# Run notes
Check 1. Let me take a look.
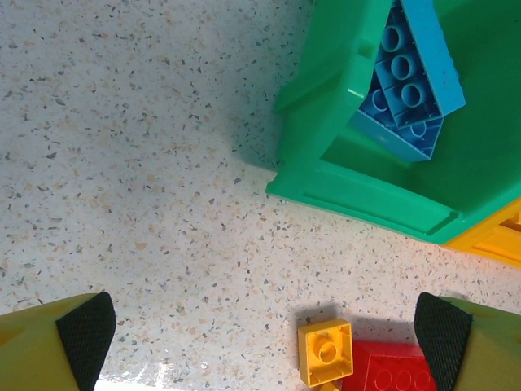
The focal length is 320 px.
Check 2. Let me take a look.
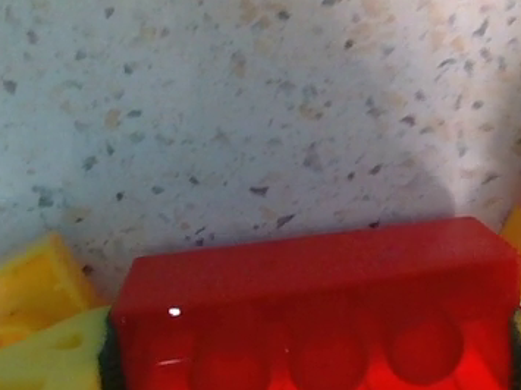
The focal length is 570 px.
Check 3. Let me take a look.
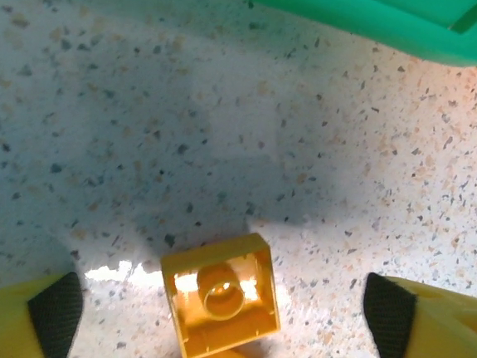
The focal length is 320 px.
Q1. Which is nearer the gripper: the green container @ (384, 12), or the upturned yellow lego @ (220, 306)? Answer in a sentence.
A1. From the fingertips, the nearer of the green container @ (384, 12) and the upturned yellow lego @ (220, 306) is the upturned yellow lego.

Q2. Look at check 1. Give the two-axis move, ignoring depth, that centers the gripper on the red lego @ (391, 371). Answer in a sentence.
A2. Before approaching the red lego @ (391, 371), the arm must first move 3.1 inches right and 4.3 inches down.

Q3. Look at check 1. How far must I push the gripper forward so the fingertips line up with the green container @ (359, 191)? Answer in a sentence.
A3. Projected onto the approach axis, the distance from the fingertips to the green container @ (359, 191) comes to 3.1 inches.

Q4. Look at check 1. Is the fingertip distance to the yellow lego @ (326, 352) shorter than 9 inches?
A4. Yes.

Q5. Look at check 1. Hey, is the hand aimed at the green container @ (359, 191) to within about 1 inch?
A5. No.

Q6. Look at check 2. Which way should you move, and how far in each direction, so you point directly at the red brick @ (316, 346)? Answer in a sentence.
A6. In the wrist camera view, aligning the jaws with the red brick @ (316, 346) takes a move of 0.0 inches right and 0.3 inches up.

